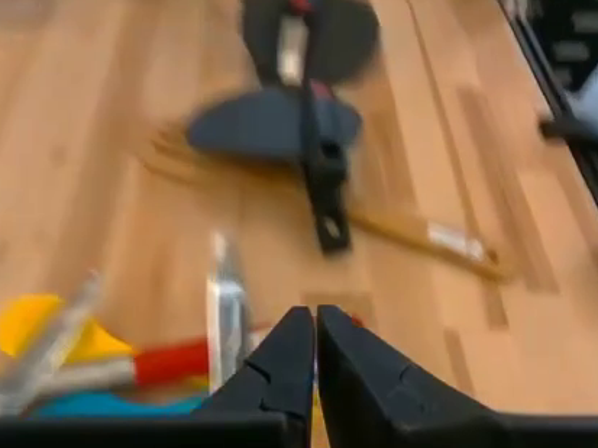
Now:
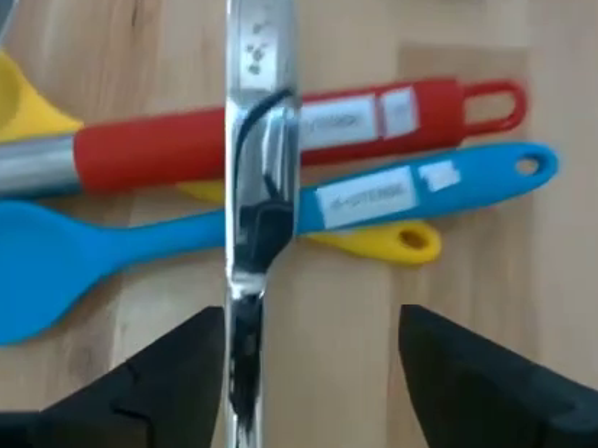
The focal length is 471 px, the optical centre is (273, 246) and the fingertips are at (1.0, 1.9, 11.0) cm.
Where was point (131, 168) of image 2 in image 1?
[164, 373]
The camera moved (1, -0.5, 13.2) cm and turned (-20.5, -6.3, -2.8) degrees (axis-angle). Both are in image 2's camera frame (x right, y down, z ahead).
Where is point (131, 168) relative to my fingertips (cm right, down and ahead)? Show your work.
Match in image 1: (164, 373)
Lens distortion: small
Corrected for the turn = (164, 373) rotated by (20.5, 6.3, 2.8) degrees = (218, 197)
Shift in x = 218 - 131 = 87 px
Pixels from centre = 218 - 273 = -55 px
Depth = (focal length * move right - pixels from centre * move ahead) / shift = (471 * 1 - (-55) * 13.2) / 87 = (471 - (-726)) / 87 = 1197 / 87 = 13.8 cm
Right of the camera = (x - centre x) * depth / focal length = (131 - 273) * 13.8 / 471 = -4.2 cm
Down from the camera = (y - centre y) * depth / focal length = (168 - 246) * 13.8 / 471 = -2.3 cm
From the fingertips = (right, down, depth) - fingertips = (-4.2, -2.3, 13.8) - (1.0, 1.9, 11.0) = (-5.2, -4.2, 2.8) cm
Between the fingers? no
